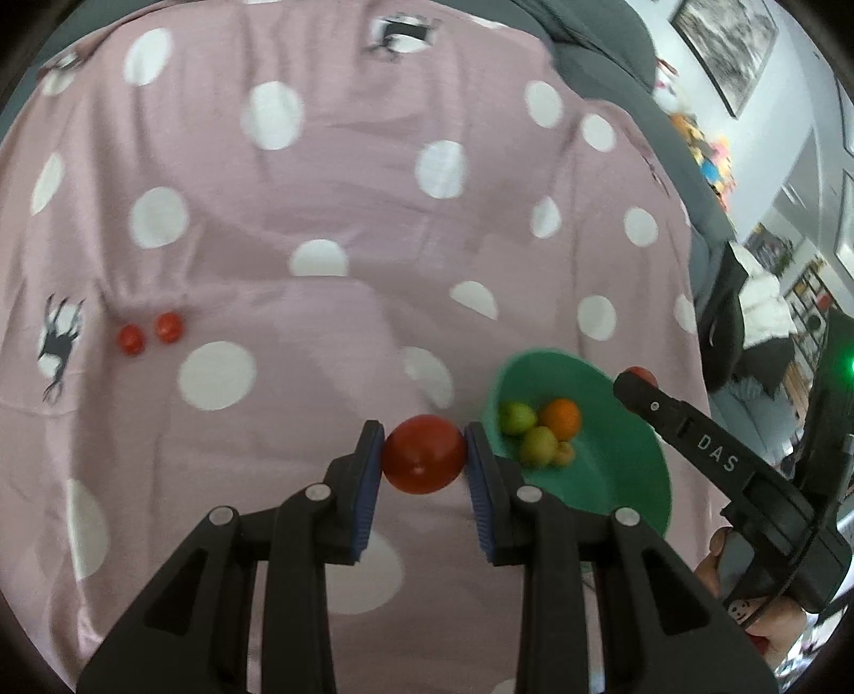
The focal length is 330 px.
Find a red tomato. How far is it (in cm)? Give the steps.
Position in the image: (425, 451)
Endpoints: (387, 478), (459, 431)
Size in the image = √((459 - 387)² + (478 - 431)²) = 86 px
Real size ≈ 3.2 cm
Distance from the camera = focal length · real size / size in the image = 330 · 3.2 / 86 = 12.3 cm
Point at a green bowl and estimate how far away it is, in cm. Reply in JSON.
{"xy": [618, 468], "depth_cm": 28.4}
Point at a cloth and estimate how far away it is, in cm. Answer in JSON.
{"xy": [360, 227], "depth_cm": 35.5}
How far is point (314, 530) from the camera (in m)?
0.067
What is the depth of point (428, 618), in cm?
14.3
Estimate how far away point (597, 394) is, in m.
0.307
